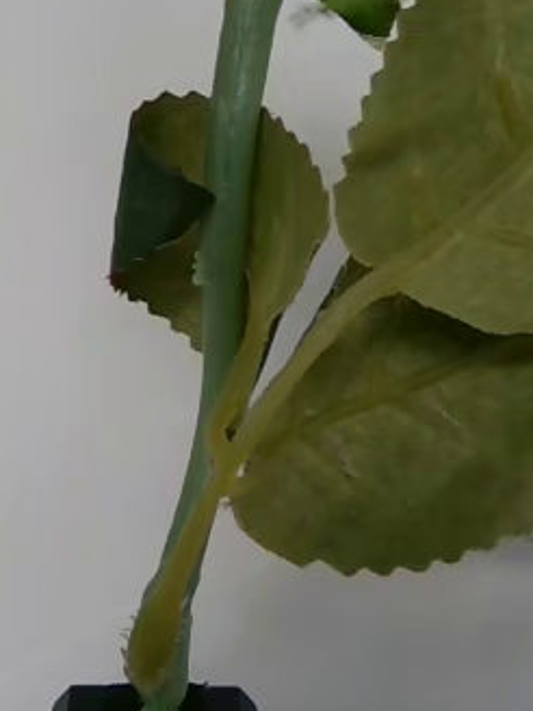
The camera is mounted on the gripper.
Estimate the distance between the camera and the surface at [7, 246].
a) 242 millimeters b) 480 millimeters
a

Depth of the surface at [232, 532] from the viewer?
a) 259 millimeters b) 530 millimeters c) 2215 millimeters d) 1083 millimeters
a

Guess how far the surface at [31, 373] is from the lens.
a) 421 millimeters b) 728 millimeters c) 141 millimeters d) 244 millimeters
d

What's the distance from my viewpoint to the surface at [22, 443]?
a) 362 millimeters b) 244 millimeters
b

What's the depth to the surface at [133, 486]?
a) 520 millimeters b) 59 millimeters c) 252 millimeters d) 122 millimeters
c

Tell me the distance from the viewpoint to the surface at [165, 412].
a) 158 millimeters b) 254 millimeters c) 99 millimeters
b

